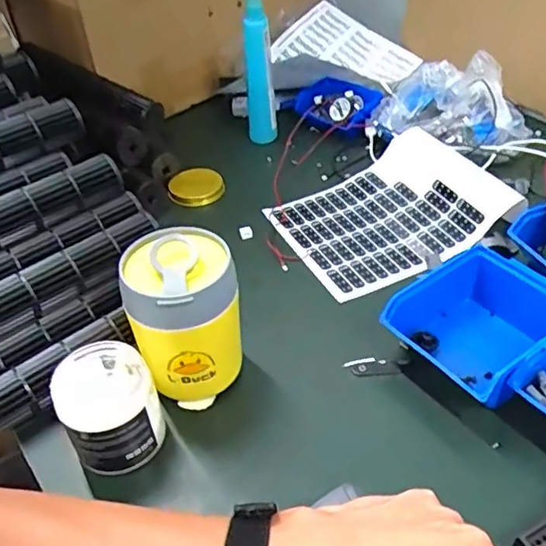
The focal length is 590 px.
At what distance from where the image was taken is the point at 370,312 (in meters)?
0.602

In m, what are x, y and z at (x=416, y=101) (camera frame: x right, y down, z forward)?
(0.197, -0.235, 0.816)

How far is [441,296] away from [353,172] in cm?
28.9

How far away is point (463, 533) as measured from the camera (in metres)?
0.314

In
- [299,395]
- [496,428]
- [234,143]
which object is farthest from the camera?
[234,143]

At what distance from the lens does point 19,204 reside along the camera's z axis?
1.924 feet

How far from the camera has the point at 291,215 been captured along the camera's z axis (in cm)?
74.6

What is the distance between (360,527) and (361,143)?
2.091 ft

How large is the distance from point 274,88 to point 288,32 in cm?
20.9

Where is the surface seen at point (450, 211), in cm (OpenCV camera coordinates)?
(21.1, -7.3, 70.5)

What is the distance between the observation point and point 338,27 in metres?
1.062

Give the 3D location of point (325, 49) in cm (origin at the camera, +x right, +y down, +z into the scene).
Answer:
(9.2, -39.4, 105.2)

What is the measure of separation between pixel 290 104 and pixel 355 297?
0.421 metres

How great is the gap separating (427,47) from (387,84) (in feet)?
0.362

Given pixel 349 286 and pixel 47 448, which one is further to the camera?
pixel 349 286

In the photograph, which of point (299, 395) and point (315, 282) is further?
point (315, 282)

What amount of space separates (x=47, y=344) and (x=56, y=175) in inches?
6.90

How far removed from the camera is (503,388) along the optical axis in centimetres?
48.3

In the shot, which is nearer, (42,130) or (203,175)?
(42,130)

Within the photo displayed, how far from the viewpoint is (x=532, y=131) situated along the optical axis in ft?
2.740

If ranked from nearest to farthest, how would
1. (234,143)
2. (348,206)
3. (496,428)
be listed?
(496,428)
(348,206)
(234,143)

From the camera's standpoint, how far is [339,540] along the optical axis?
306mm

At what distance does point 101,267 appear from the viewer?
579 millimetres
